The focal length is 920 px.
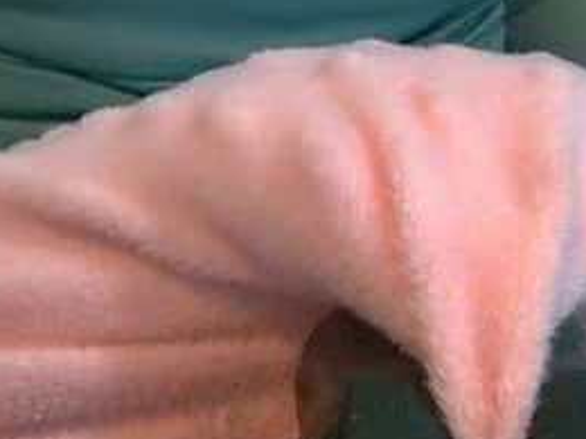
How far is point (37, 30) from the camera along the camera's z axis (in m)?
0.667

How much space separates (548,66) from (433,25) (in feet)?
2.015

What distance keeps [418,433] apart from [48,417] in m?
0.058

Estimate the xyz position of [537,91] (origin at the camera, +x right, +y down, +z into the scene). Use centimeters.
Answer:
(2.9, -1.5, 10.5)

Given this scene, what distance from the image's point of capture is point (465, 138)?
9.8 centimetres

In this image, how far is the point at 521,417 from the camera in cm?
7.0

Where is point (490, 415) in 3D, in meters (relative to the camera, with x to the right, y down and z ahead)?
(0.016, 0.016, 0.071)

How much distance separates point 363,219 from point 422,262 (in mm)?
10

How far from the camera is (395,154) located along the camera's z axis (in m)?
0.094

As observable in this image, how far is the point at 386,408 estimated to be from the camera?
70 mm

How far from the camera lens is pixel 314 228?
0.311ft

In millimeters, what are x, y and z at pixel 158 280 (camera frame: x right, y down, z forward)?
(-16, 8, 113)

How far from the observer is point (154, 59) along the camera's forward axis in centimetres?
67.0

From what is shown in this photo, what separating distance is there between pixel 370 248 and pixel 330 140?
18mm

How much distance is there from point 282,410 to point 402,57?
4.7 cm

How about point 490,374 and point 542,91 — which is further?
point 542,91

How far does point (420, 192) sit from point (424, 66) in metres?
0.029

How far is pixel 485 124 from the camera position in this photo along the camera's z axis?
100 millimetres

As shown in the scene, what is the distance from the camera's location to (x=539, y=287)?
0.258 ft
